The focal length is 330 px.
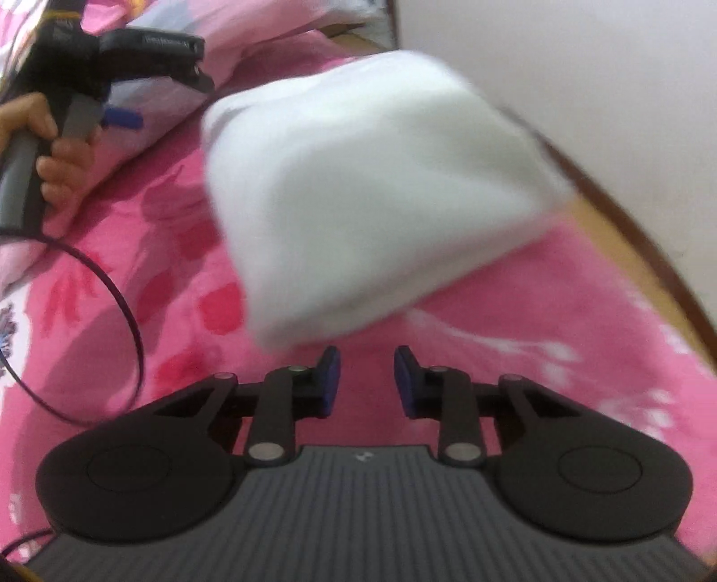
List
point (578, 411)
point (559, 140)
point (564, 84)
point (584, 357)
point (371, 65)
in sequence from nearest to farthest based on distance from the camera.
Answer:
1. point (578, 411)
2. point (584, 357)
3. point (371, 65)
4. point (564, 84)
5. point (559, 140)

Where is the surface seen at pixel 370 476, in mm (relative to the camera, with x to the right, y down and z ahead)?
(1, 35, 51)

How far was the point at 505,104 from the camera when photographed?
3.355ft

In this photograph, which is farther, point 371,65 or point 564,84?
point 564,84

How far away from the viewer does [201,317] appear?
200 mm

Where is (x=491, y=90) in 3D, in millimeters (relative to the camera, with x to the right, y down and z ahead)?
(473, -701, 1048)

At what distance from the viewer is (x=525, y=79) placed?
0.859 meters

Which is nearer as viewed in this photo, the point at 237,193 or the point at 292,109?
the point at 237,193

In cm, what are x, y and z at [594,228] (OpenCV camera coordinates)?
(74.3, -16.0, 88.8)

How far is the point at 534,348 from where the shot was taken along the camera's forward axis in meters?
0.160

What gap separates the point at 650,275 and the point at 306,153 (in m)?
1.079

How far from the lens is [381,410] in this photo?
153 millimetres

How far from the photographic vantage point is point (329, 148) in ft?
0.608

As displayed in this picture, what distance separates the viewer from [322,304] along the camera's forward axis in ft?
0.485

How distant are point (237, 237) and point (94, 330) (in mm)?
175

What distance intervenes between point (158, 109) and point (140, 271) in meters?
0.197

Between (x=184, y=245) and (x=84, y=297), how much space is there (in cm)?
12.7

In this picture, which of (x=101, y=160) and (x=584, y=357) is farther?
(x=101, y=160)

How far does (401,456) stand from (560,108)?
3.609ft

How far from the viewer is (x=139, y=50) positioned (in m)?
0.136

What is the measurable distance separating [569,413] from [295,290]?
0.394ft

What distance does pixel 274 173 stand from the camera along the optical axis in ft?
0.581

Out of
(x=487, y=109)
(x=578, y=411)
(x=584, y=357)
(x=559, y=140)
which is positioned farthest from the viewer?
(x=559, y=140)
